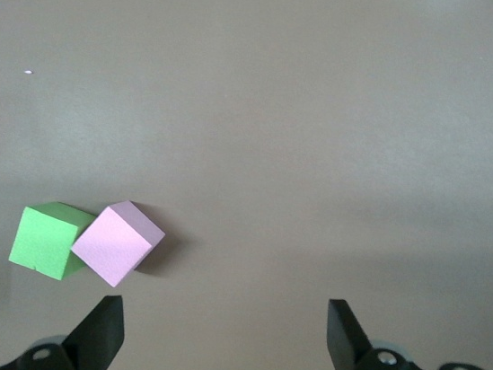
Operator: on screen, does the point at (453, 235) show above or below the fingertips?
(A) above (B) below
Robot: (A) above
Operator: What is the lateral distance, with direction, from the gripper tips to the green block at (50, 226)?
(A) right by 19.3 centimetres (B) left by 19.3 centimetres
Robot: (B) left by 19.3 centimetres
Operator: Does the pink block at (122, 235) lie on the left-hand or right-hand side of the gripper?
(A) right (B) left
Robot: (B) left
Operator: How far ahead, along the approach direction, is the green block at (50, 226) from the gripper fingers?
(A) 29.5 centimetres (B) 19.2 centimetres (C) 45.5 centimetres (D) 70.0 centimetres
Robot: (B) 19.2 centimetres
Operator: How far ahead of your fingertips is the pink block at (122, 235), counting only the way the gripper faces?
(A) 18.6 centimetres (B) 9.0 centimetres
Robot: (A) 18.6 centimetres
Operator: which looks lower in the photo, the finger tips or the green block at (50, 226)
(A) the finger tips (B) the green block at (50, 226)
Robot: (A) the finger tips
